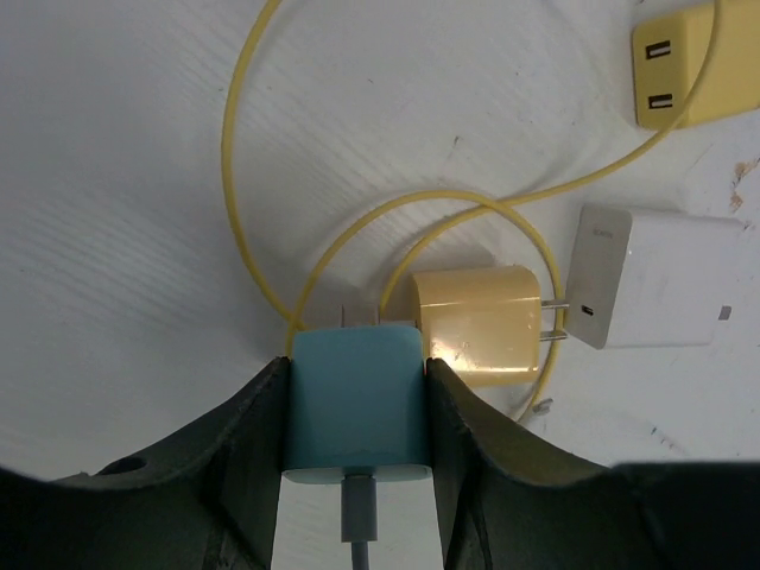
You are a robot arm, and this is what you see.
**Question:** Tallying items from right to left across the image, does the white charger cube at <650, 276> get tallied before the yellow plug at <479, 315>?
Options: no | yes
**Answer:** yes

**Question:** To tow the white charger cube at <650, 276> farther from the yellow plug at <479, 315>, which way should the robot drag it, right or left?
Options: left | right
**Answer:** right

